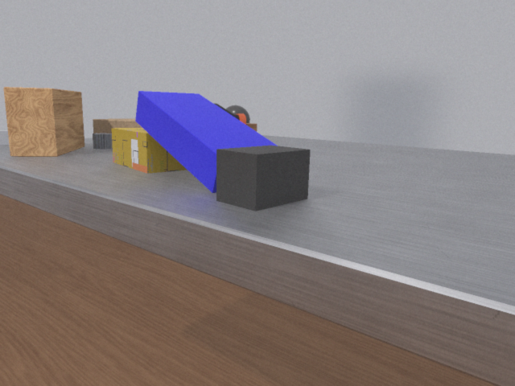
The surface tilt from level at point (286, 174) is 90 degrees.
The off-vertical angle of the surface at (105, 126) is 0 degrees.
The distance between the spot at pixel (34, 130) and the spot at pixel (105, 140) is 10.7 centimetres.
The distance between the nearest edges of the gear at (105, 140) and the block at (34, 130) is 1.5 centimetres.
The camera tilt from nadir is 78 degrees.
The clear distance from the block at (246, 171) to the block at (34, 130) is 28.4 centimetres.
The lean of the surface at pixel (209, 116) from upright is 71 degrees.
